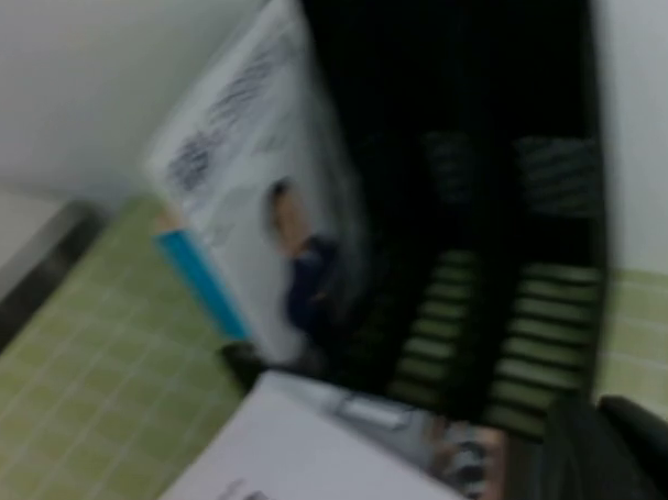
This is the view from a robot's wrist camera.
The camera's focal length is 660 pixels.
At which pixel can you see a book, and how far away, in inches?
column 271, row 209, 17.7 inches

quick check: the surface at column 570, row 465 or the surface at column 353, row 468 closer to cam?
The surface at column 570, row 465.

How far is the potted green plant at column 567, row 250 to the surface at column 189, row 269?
This photo doesn't show any potted green plant.

